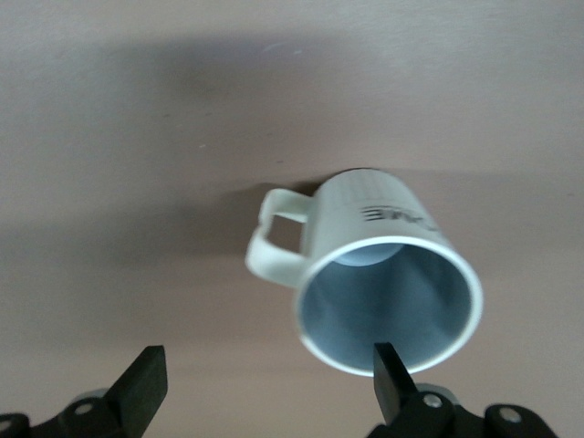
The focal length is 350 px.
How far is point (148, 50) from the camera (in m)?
0.205
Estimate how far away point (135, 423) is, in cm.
12.0
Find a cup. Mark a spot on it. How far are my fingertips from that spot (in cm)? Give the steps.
Where the fingertips would meet: pixel (271, 349), depth ≈ 16.4 cm
Cup: pixel (376, 274), depth ≈ 24.8 cm
Ahead = object depth − fingertip depth = 24.8 − 16.4 = 8.4 cm
Right of the fingertips ≈ 6.8 cm
Down from the fingertips ≈ -2.2 cm
Total distance = √(ahead² + right² + down²) = √(8.4² + 6.8² + (-2.2)²) = 11.0 cm
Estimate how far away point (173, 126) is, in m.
0.225
